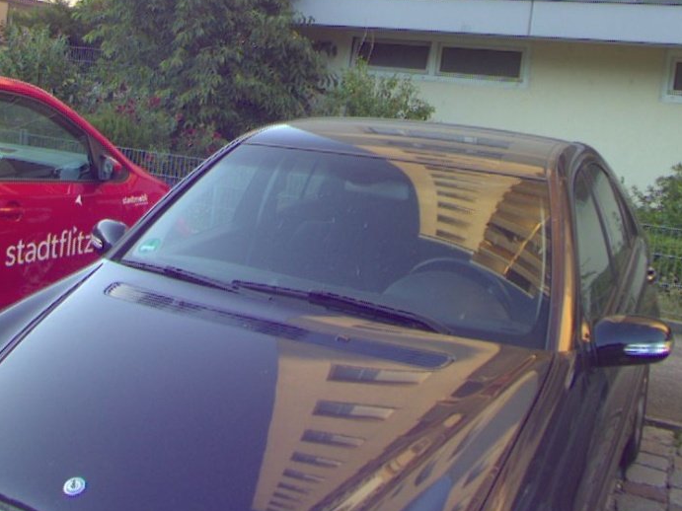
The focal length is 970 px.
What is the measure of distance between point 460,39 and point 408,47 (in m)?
0.78

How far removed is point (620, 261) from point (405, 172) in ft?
2.96

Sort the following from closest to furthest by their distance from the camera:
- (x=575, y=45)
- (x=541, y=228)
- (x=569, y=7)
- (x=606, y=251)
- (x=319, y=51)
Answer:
(x=606, y=251) → (x=541, y=228) → (x=569, y=7) → (x=575, y=45) → (x=319, y=51)

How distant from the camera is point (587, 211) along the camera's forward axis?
3487 millimetres

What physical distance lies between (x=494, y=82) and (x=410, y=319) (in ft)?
27.6

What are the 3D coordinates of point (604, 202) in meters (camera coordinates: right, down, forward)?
(0.93, -0.20, 3.78)

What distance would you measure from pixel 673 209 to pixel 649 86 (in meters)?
2.79

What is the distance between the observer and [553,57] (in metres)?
12.4

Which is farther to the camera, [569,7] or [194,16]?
[194,16]

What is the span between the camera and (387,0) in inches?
486

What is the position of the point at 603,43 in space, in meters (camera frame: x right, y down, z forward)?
(2.95, -2.37, 11.74)

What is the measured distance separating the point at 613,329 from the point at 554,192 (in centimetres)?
59

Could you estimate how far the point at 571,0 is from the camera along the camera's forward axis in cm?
1145

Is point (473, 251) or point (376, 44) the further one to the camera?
point (376, 44)

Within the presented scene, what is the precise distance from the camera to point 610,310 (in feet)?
11.1

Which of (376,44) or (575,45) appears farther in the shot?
(376,44)

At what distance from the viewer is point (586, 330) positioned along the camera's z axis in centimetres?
287

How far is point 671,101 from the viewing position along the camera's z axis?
1198cm

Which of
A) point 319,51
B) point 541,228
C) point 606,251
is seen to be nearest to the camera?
point 606,251

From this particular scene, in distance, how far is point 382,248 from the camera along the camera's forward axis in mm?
4213

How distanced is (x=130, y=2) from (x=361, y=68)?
10.7 ft

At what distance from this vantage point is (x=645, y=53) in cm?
1198

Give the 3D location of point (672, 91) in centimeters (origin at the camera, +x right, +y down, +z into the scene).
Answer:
(373, -186, 1197)
